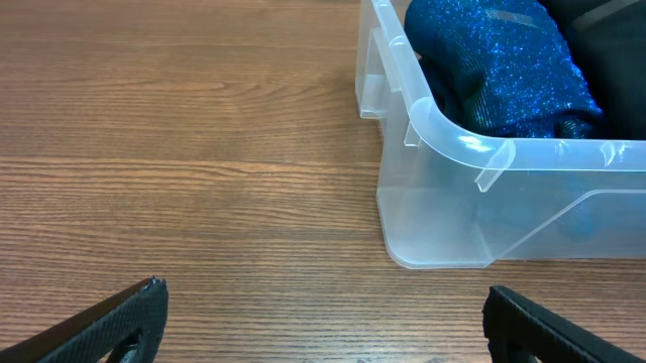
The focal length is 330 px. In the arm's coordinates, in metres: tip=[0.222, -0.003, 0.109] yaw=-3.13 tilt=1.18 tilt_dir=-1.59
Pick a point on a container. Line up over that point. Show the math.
Container: pixel (488, 200)
Going straight down, the gripper lands: below the picture
Error right in the picture ≈ 0.089 m
Error up in the picture ≈ 0.069 m
Picture right, in the arm's axes = (cos(yaw), sin(yaw)) = (cos(-3.13), sin(-3.13)) = (-1.000, -0.012)
Picture up, in the arm's axes = (-sin(yaw), cos(yaw)) = (0.012, -1.000)
Move = error right × picture right + error up × picture up = 0.089 × (-1.000, -0.012) + 0.069 × (0.012, -1.000) = (-0.088, -0.070) m
Goal = tip + move = (0.222, -0.003) + (-0.088, -0.070) = (0.134, -0.073) m
Length of the move = √((-0.088)² + (-0.070)²) = 0.112 m
Lined up before the move (within 0.02 m)? 0.112 ≥ 0.02, so no
